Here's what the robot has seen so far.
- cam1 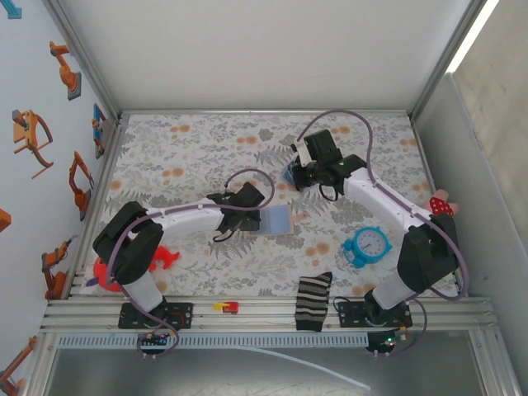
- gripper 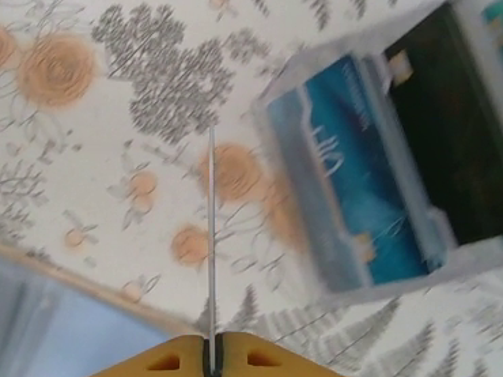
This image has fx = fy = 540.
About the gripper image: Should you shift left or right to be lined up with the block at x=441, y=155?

Right.

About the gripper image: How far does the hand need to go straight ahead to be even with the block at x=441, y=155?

11.5 centimeters.

